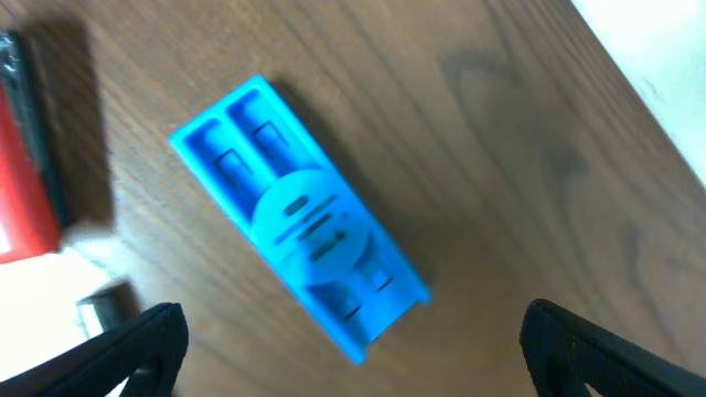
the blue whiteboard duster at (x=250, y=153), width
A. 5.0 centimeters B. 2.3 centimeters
A
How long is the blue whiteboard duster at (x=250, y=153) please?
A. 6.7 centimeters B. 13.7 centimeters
B
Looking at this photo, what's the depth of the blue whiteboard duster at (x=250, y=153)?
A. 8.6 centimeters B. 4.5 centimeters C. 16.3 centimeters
C
